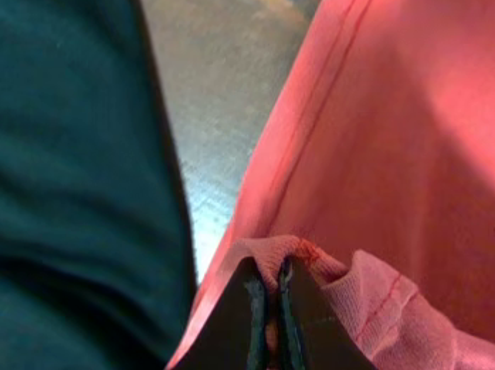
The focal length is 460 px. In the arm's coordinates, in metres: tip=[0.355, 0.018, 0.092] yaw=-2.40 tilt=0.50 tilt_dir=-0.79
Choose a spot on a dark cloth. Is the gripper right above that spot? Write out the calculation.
Dark cloth: at (6, 260)
Where the gripper would land: (273, 210)
Error right in the picture ~ -0.114 m
Error up in the picture ~ -0.025 m
Picture right, in the arm's axes = (cos(yaw), sin(yaw)) = (cos(-2.40), sin(-2.40)) = (-0.737, -0.675)
Picture up, in the arm's axes = (-sin(yaw), cos(yaw)) = (0.675, -0.737)
Move = error right * picture right + error up * picture up = -0.114 * (-0.737, -0.675) + (-0.025) * (0.675, -0.737) = (0.067, 0.095) m
Goal = tip + move = (0.355, 0.018) + (0.067, 0.095) = (0.422, 0.113) m
Distance to move = sqrt(0.067**2 + 0.095**2) = 0.116 m
Lined up (within 0.02 m)? 0.116 >= 0.02, so no
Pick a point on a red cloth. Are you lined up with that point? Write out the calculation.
Red cloth: at (491, 145)
Where the gripper would land: (273, 210)
Error right in the picture ~ 0.090 m
Error up in the picture ~ 0.027 m
Picture right, in the arm's axes = (cos(yaw), sin(yaw)) = (cos(-2.40), sin(-2.40)) = (-0.737, -0.675)
Picture up, in the arm's axes = (-sin(yaw), cos(yaw)) = (0.675, -0.737)
Move = error right * picture right + error up * picture up = 0.090 * (-0.737, -0.675) + 0.027 * (0.675, -0.737) = (-0.048, -0.081) m
Goal = tip + move = (0.355, 0.018) + (-0.048, -0.081) = (0.307, -0.063) m
Distance to move = sqrt((-0.048)**2 + (-0.081)**2) = 0.094 m
Lined up (within 0.02 m)? 0.094 >= 0.02, so no
